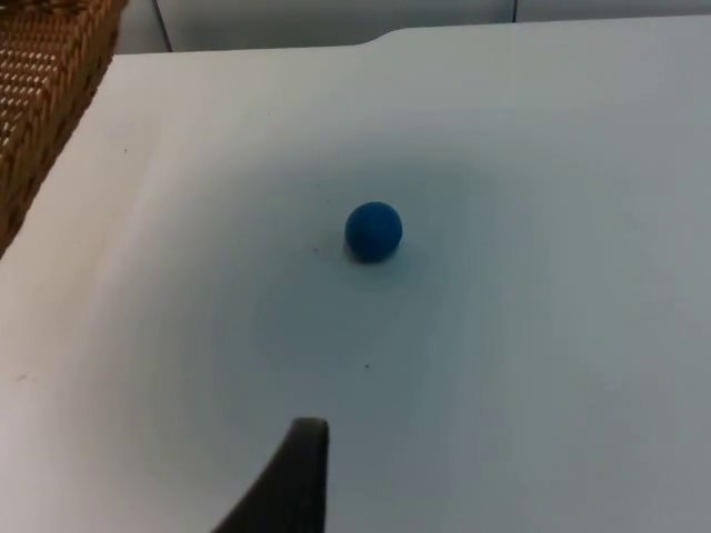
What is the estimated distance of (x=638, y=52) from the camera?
0.688m

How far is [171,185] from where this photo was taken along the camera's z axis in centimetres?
61.9

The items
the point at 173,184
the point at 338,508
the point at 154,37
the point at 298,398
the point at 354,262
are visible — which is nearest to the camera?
the point at 338,508

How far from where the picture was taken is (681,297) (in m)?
0.484

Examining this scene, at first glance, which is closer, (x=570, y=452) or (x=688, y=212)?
(x=570, y=452)

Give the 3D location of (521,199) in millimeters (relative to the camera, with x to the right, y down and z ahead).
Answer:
(139, -72, 565)

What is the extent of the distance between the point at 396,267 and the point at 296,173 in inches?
5.89

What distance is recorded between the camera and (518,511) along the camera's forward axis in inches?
15.55

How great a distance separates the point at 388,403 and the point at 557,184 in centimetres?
25.3

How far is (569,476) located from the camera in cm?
40.5

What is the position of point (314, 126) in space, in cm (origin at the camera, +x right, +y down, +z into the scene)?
(-3.8, -15.6, 66.0)

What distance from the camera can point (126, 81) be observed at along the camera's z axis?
74.4cm

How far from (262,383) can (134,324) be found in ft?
0.388

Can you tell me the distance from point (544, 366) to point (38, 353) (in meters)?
0.364

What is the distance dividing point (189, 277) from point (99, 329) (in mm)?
78

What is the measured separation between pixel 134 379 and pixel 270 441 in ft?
0.376

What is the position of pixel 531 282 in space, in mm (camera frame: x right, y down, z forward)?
(132, -3, 505)

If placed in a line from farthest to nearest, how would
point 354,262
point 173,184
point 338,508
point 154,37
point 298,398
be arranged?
1. point 154,37
2. point 173,184
3. point 354,262
4. point 298,398
5. point 338,508

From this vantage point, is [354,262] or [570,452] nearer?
[570,452]

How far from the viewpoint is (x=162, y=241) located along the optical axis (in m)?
0.571

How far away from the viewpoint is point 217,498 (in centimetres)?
41.8

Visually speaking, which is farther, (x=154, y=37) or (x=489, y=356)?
(x=154, y=37)

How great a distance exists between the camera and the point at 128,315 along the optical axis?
0.521 m
